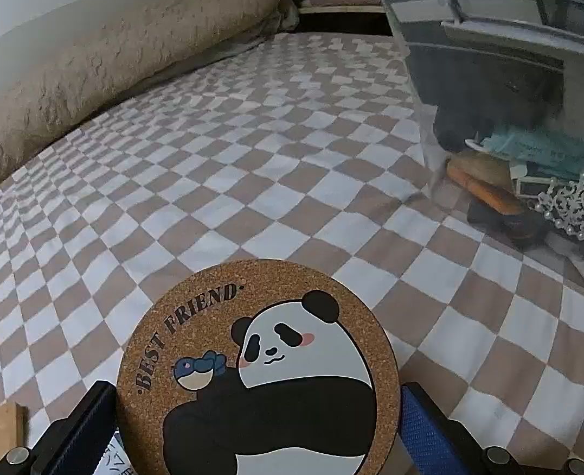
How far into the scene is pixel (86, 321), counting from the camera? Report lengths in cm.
~23.0 cm
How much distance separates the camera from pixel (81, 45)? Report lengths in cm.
~67.2 cm
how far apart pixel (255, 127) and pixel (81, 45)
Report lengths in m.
~0.684 m
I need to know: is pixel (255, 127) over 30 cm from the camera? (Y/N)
Y
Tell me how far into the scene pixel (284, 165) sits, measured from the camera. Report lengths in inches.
~13.5 in
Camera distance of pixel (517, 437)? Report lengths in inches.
~4.8 in
